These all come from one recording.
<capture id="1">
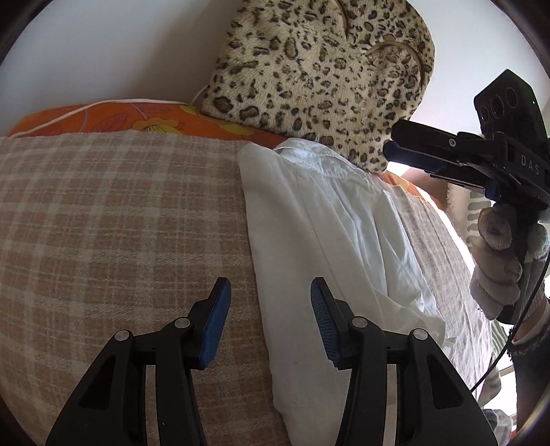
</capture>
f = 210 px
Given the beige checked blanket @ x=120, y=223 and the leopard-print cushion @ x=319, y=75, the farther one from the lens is the leopard-print cushion.
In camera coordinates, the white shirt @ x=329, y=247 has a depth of 15.2 cm.
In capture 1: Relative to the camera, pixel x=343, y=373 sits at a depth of 11.7 cm.
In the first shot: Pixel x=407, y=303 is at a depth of 19.0 cm.
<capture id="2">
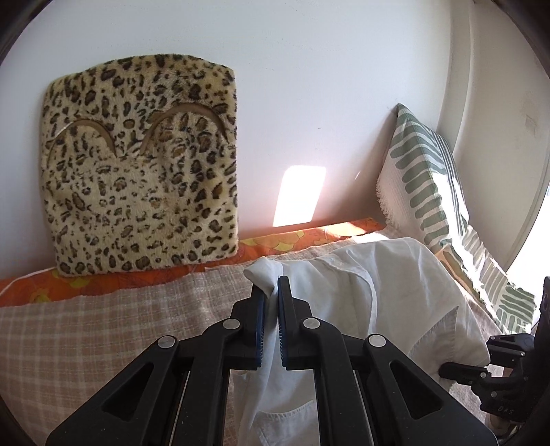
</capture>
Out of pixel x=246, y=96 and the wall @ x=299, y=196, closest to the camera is pixel x=246, y=96.
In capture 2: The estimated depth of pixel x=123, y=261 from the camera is 29.7 cm.
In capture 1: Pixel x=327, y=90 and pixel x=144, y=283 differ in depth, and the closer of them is pixel x=144, y=283.
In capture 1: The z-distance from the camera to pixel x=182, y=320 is 7.6 cm.
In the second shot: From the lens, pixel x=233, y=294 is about 32.4 cm away.
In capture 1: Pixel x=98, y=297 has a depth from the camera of 9.8 cm.
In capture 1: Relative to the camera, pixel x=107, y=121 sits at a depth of 18.4 cm.
